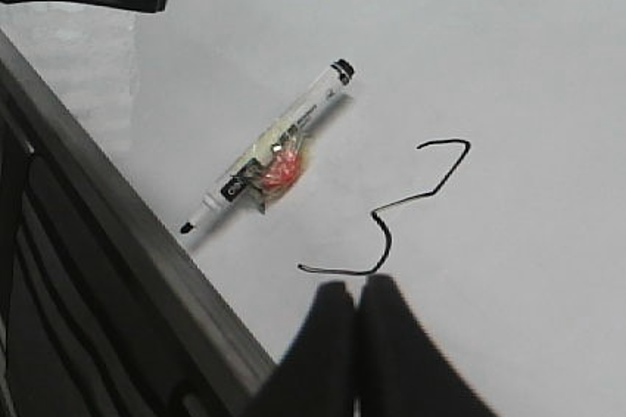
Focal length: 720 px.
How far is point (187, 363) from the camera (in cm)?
42.3
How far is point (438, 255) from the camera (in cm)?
34.8
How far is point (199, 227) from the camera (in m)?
0.434
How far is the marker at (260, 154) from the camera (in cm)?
41.7
